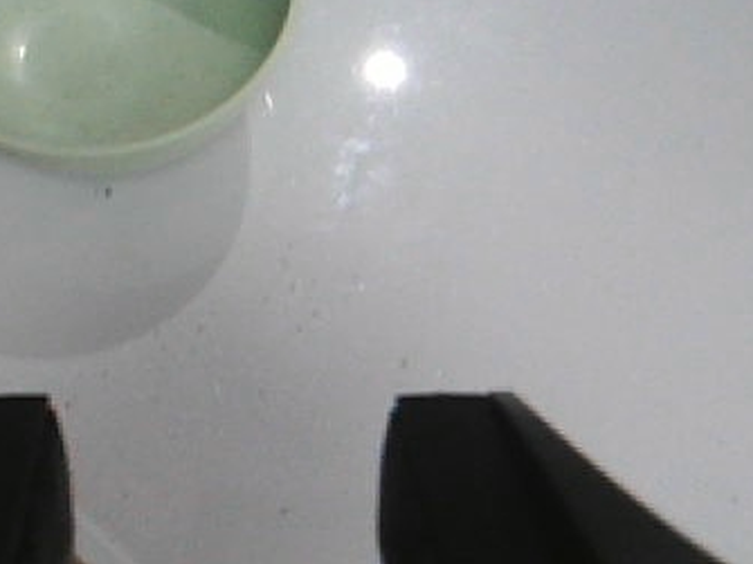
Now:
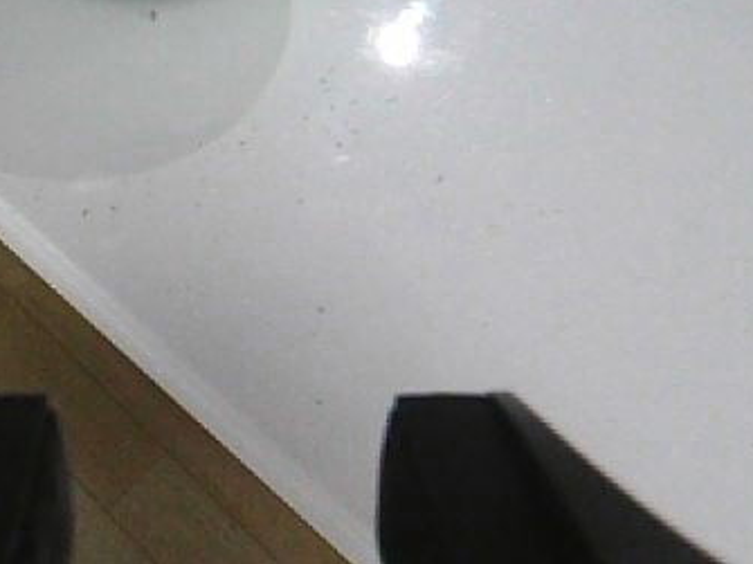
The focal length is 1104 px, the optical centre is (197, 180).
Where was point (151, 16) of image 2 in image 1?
[106, 194]
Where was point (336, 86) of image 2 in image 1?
[296, 269]
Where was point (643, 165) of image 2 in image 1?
[612, 347]
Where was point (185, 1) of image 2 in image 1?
[140, 179]
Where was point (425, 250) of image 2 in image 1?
hidden
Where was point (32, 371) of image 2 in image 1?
hidden
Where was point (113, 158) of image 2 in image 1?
[68, 356]
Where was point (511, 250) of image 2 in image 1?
hidden
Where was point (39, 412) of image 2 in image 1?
on the gripper
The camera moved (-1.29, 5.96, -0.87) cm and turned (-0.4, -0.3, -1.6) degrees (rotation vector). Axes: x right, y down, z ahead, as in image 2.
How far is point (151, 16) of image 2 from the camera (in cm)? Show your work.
Match in image 1: (106, 194)
Lens distortion: small
Without the rotation = (106, 194) rotated by (0.4, 0.3, 1.6) degrees = (112, 184)
Disparity in y = 184 - 16 = 168 px
Pixels from centre = 184 - 180 = 4 px
Depth = (focal length × move down - pixels from centre × move ahead) / disparity = (1104 × 5.96 - 4 × (-0.87)) / 168 = (6579.84 - (-3.48)) / 168 = 6583.32 / 168 = 39.2 cm
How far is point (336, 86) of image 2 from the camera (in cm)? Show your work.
Match in image 1: (296, 269)
Lens distortion: small
Without the rotation = (296, 269) rotated by (0.4, 0.3, 1.6) degrees = (299, 264)
Disparity in y = 264 - 86 = 178 px
Pixels from centre = 264 - 180 = 84 px
Depth = (focal length × move down - pixels from centre × move ahead) / disparity = (1104 × 5.96 - 84 × (-0.87)) / 178 = (6579.84 - (-73.08)) / 178 = 6652.92 / 178 = 37.4 cm
